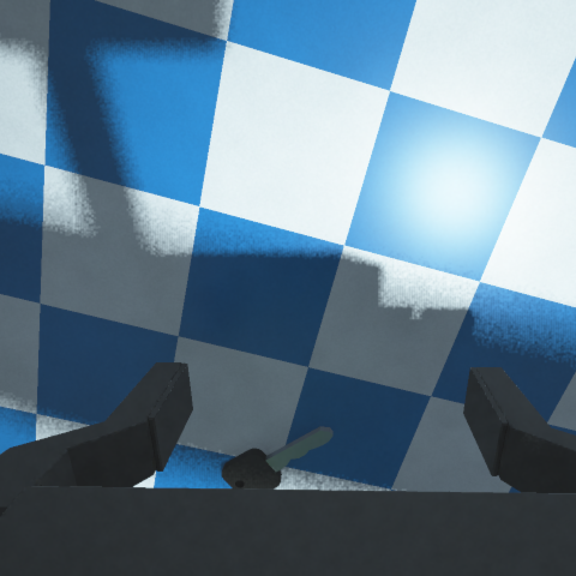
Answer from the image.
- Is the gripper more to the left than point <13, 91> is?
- No.
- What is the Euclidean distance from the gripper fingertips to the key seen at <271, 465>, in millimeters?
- roughly 63 mm
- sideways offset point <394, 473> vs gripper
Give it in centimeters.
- I'd say 2.8 cm to the right.
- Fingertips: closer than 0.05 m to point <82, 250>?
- No.
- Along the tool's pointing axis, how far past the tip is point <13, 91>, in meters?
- Point <13, 91> is 0.026 m ahead.
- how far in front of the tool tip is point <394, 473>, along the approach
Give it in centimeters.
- 2.6 cm from the fingertips.
